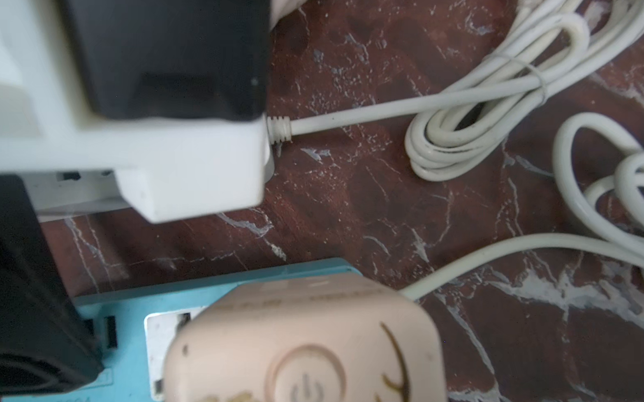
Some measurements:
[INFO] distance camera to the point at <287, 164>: 16.0 cm
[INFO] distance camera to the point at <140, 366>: 11.1 cm
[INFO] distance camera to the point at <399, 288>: 16.1 cm
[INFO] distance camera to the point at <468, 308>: 16.5 cm
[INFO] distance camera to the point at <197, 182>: 5.4 cm
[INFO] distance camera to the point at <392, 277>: 16.1 cm
